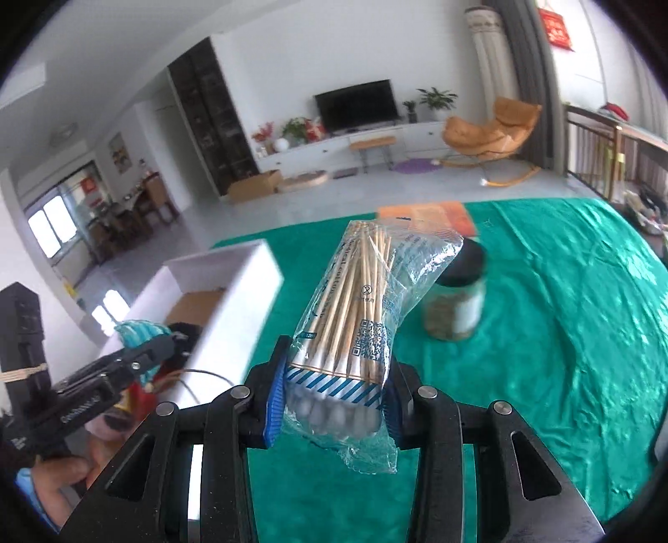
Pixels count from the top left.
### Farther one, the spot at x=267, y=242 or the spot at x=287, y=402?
the spot at x=267, y=242

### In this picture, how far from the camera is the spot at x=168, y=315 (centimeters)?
50.8cm

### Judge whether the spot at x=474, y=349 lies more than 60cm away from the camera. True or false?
false

